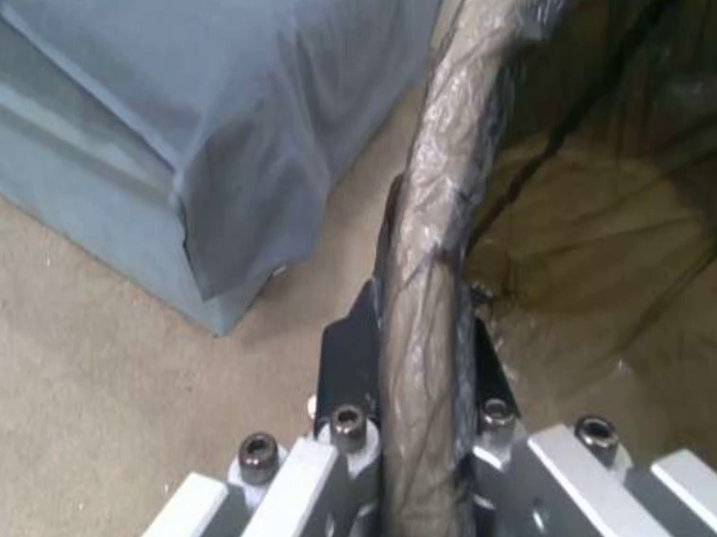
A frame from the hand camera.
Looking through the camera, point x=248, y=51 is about 40.8 centimeters away.
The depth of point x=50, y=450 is 49.2 centimeters.
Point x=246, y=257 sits 46.9 centimeters from the camera.
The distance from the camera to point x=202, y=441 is 51.8 centimeters.
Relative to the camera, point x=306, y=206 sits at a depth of 48.7 centimeters.
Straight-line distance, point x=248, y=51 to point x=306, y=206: 13.0 centimeters.
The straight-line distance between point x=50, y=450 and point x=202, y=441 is 16.1 centimeters.
